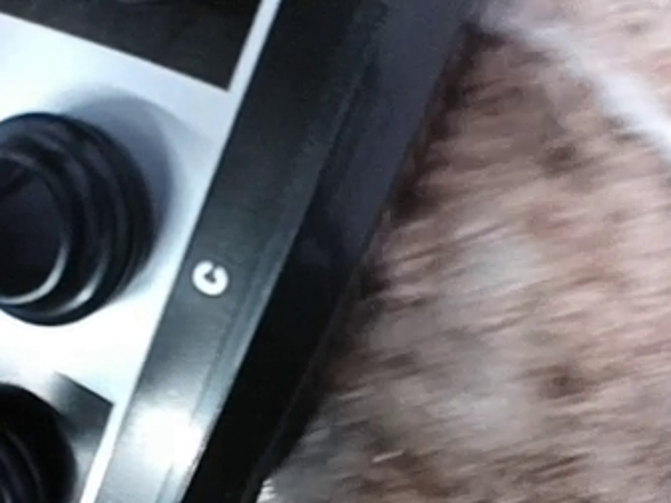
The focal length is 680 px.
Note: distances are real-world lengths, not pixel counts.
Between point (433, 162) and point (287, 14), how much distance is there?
21 mm

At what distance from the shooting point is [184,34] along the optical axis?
66mm

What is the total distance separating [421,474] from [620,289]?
3.1cm

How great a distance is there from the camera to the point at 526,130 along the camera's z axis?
0.068 meters

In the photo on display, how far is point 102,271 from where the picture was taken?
0.067 m

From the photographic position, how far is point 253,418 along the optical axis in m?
0.070

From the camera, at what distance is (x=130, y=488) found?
0.073 metres

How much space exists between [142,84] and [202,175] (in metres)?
0.012

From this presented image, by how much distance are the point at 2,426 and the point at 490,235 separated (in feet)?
0.197

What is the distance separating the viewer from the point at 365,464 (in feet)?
0.255

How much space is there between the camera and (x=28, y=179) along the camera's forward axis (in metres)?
0.063

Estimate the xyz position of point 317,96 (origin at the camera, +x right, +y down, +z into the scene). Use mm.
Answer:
(-1, -15, 64)

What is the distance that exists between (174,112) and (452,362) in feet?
0.130

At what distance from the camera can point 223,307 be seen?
0.225 feet

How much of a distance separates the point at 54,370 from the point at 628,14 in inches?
2.94

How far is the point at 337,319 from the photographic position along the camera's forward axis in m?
0.075

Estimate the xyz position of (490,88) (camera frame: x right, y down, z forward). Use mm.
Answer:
(16, -17, 68)

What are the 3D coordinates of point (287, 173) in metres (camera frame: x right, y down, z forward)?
(-0.004, -0.007, 0.065)
